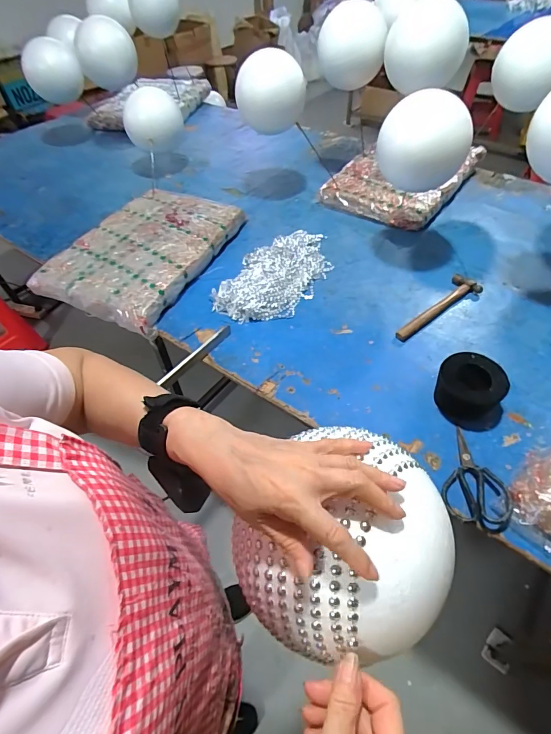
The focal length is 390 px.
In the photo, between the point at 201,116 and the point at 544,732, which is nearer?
the point at 544,732

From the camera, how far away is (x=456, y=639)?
1.115m

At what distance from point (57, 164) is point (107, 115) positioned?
50.7cm

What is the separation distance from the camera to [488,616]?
1119 millimetres

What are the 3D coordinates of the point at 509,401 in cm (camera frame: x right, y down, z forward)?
(46.6, 6.9, 76.7)

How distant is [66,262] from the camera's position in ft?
3.446

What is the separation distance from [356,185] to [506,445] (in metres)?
0.936

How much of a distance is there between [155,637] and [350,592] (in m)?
0.135

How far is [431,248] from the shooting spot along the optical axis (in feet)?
3.616

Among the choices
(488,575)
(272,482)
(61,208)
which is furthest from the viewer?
(61,208)

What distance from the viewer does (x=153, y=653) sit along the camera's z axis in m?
0.246

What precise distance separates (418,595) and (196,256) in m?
0.952

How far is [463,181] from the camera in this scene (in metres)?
1.332

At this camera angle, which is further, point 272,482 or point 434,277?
point 434,277

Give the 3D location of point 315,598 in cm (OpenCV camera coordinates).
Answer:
(2.9, 16.7, 27.7)

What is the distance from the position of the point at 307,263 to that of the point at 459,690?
1.226 m

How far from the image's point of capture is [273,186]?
55.58 inches

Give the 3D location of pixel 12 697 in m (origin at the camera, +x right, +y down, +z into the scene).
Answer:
(-0.120, 0.151, 0.176)

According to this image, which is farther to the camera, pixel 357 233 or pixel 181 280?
pixel 357 233

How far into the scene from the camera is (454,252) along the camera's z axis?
1.093m

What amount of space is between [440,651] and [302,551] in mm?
1176

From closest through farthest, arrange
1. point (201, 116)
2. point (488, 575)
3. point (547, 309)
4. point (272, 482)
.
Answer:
point (272, 482), point (547, 309), point (488, 575), point (201, 116)

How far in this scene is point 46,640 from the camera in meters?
0.191
